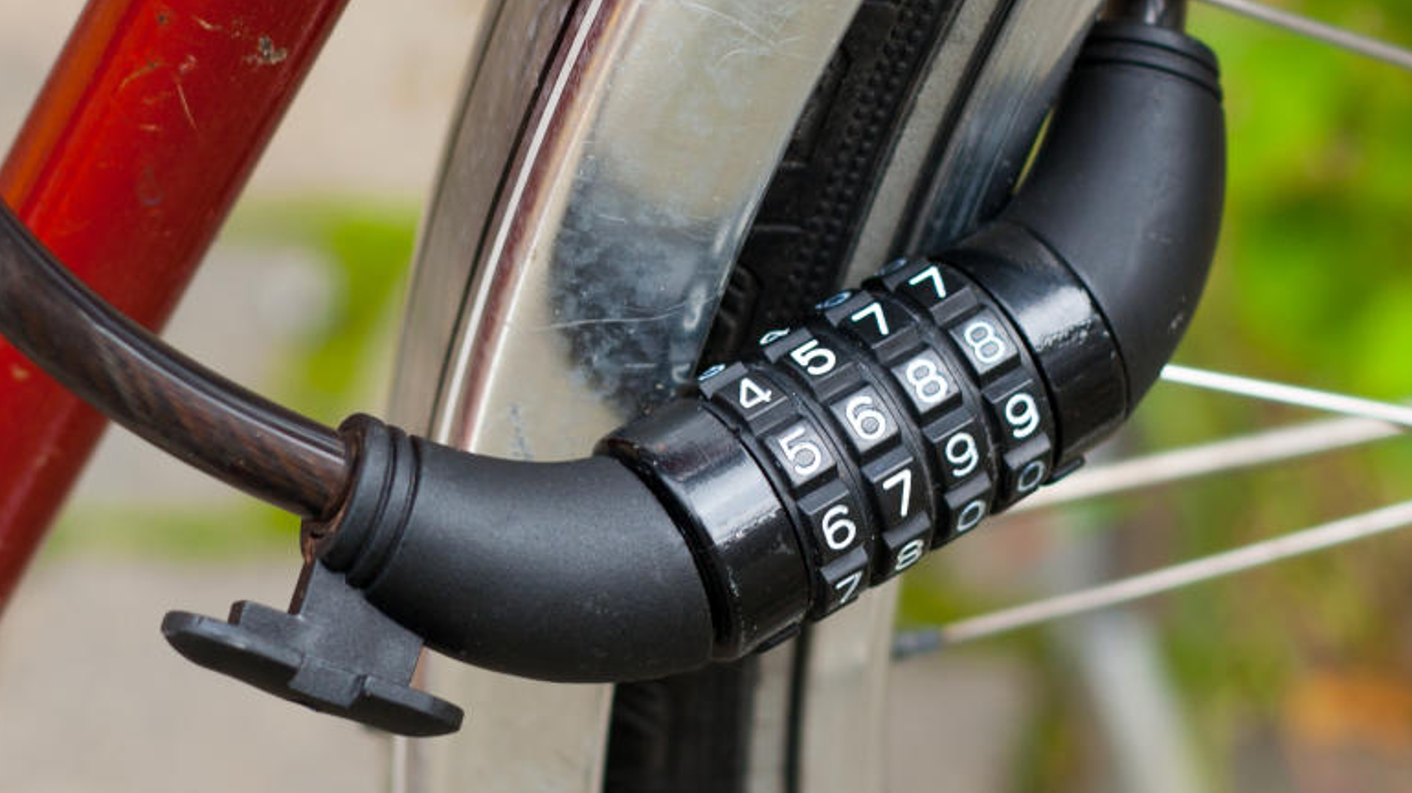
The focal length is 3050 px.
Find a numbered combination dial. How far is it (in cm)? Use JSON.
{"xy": [887, 421], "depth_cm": 32.8}
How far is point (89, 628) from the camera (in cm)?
86.3
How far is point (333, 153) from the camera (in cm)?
103.4
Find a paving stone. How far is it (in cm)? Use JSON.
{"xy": [123, 467], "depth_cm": 91.7}
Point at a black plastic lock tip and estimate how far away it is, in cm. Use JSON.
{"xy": [320, 656], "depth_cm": 30.5}
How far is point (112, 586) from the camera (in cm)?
87.6
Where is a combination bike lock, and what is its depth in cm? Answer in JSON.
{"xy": [773, 441], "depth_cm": 32.3}
